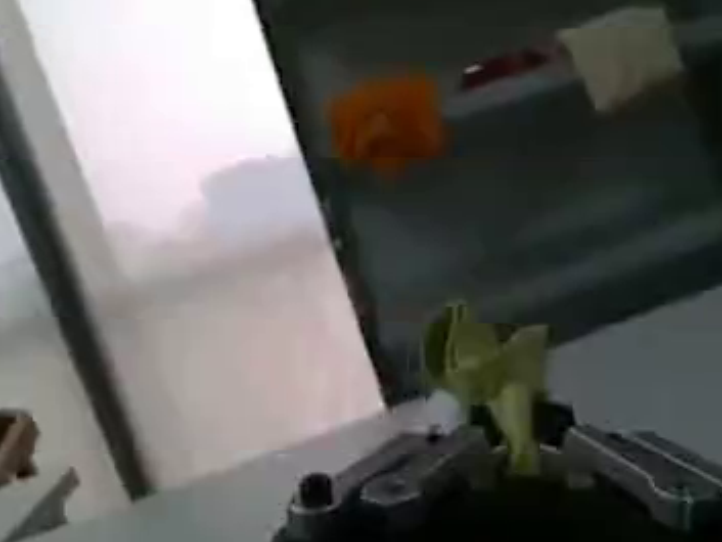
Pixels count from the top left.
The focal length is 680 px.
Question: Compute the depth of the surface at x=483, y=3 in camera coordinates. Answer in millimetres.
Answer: About 1525 millimetres

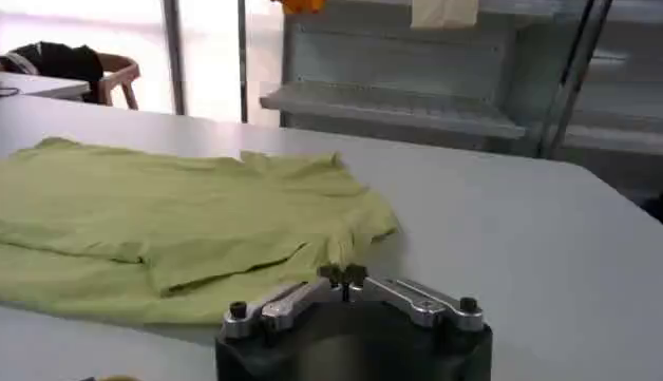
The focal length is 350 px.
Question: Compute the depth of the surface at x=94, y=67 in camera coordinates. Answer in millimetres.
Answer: About 1771 millimetres

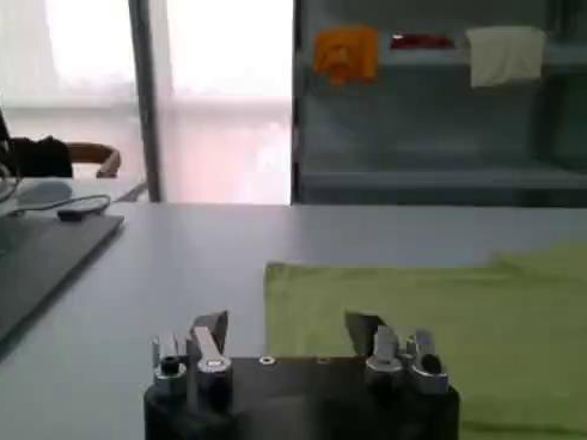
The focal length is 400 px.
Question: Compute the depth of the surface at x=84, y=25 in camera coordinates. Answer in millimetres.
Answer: About 1725 millimetres

